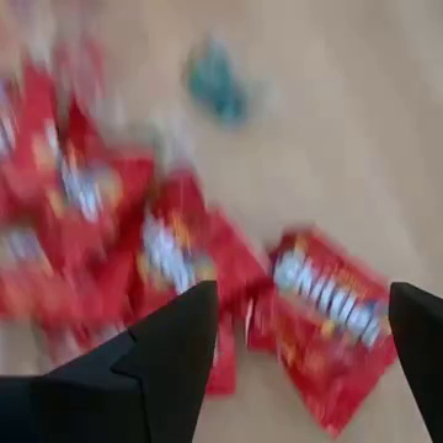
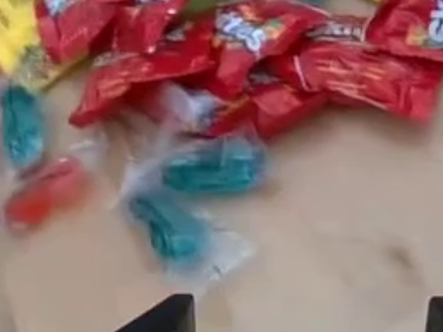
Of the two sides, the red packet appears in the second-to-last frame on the right.
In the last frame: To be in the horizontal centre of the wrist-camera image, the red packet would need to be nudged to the left.
